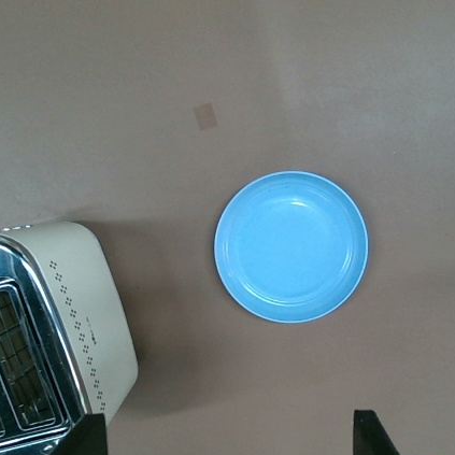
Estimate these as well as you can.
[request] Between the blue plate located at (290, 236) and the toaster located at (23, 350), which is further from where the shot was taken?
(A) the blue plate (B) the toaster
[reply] A
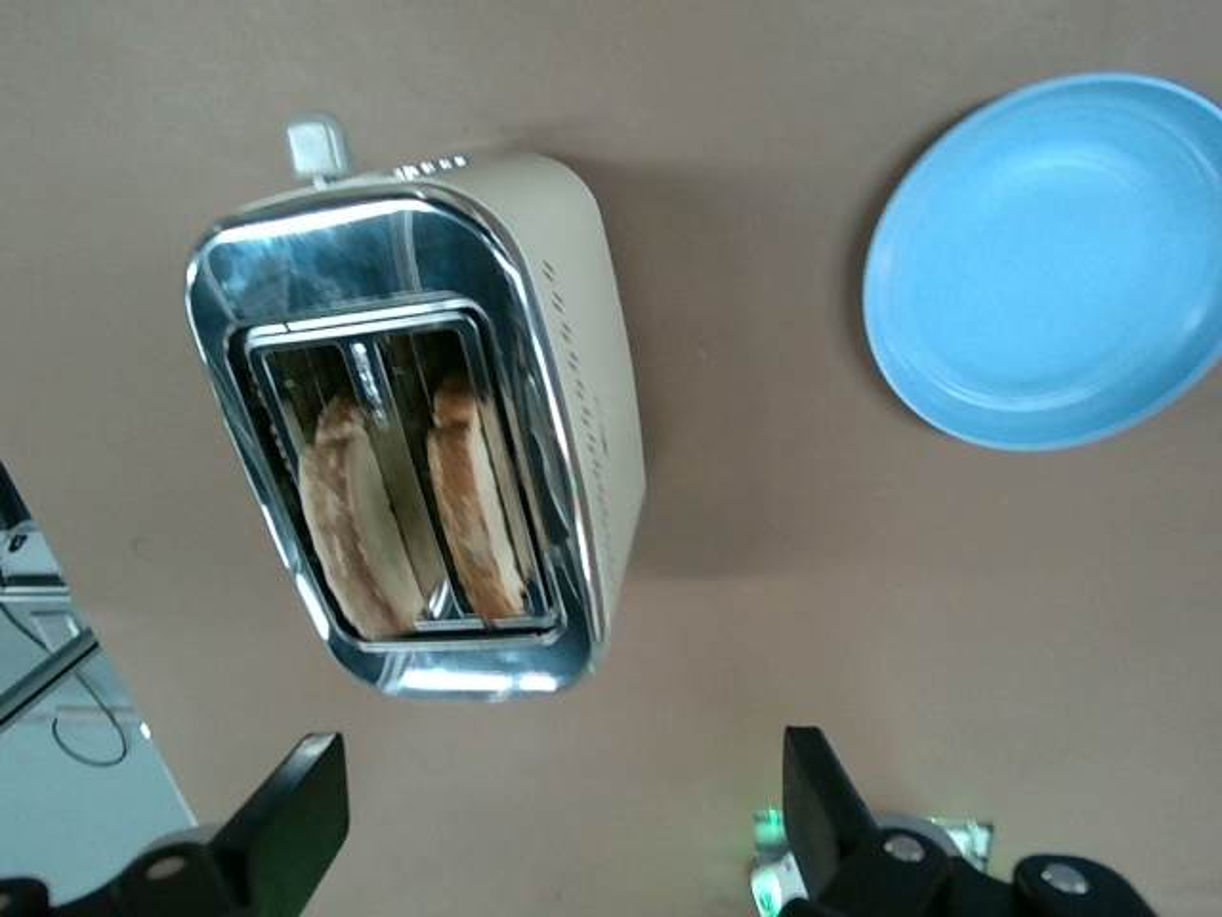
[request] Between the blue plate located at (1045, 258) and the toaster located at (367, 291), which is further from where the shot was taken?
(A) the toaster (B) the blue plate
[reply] B
